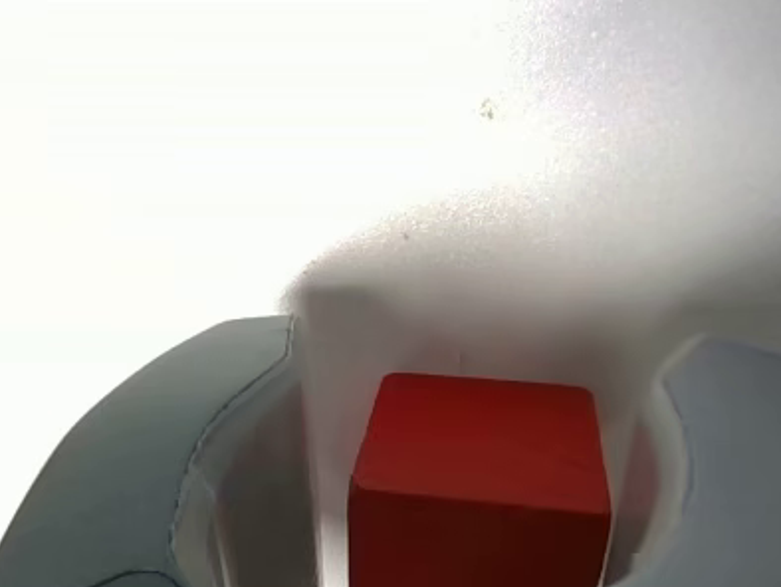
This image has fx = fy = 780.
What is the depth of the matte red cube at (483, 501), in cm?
11.1
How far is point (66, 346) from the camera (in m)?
0.17
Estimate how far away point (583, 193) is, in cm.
13.1
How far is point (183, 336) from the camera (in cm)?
16.3
